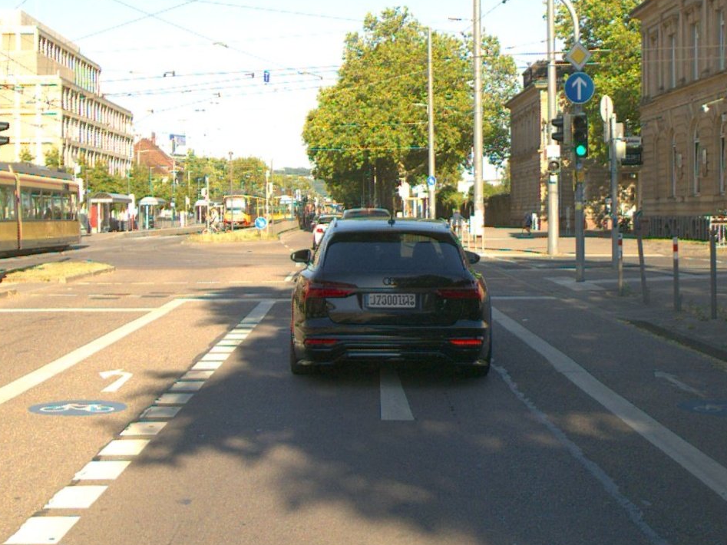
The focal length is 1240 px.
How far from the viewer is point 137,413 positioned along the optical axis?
31.0 ft

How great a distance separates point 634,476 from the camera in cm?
734

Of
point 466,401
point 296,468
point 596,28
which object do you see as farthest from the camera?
point 596,28

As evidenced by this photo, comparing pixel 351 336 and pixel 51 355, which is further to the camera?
pixel 51 355

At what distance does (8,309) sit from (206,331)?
198 inches

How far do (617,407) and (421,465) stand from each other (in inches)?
107

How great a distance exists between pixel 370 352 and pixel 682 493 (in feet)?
12.9

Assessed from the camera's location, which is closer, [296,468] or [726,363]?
[296,468]

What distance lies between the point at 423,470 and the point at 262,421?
215cm

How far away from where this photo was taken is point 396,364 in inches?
419

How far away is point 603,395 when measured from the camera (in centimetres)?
1040

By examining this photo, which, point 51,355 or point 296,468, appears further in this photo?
point 51,355

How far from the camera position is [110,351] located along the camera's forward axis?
1354cm

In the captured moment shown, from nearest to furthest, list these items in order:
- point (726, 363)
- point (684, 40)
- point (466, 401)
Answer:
point (466, 401) → point (726, 363) → point (684, 40)

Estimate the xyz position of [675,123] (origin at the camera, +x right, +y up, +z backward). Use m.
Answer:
(12.99, 5.91, -51.16)

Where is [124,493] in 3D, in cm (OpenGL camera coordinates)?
(-128, -113, -673)

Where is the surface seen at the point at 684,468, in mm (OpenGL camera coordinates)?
(1932, -1124, -7481)

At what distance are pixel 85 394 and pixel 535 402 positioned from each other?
3.71 m

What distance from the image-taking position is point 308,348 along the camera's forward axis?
10.5 metres

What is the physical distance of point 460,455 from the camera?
26.0ft

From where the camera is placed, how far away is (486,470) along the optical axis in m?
7.50

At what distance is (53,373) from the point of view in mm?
11704

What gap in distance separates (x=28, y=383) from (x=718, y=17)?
3960 centimetres
